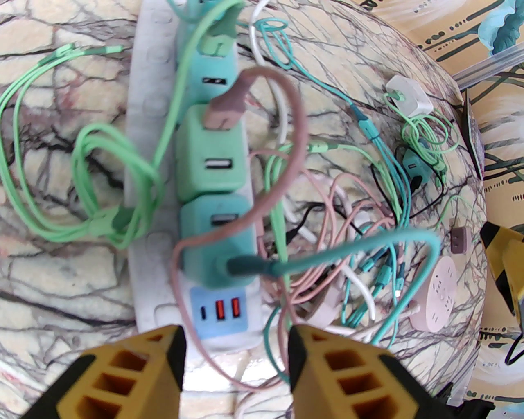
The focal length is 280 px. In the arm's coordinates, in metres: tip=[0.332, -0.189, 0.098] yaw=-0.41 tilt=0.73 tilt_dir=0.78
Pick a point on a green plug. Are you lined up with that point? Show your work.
Green plug: at (209, 163)
Where the gripper would land, going straight down: (191, 302)
Error right in the picture ≈ 0.003 m
Error up in the picture ≈ 0.072 m
Picture right, in the arm's axes = (cos(yaw), sin(yaw)) = (cos(-0.41), sin(-0.41)) = (0.917, -0.399)
Picture up, in the arm's axes = (-sin(yaw), cos(yaw)) = (0.399, 0.917)
Move = error right × picture right + error up × picture up = 0.003 × (0.917, -0.399) + 0.072 × (0.399, 0.917) = (0.031, 0.065) m
Goal = tip + move = (0.332, -0.189) + (0.031, 0.065) = (0.363, -0.124) m
Length of the move = √(0.031² + 0.065²) = 0.072 m
Lined up (within 0.02 m)? 0.072 ≥ 0.02, so no
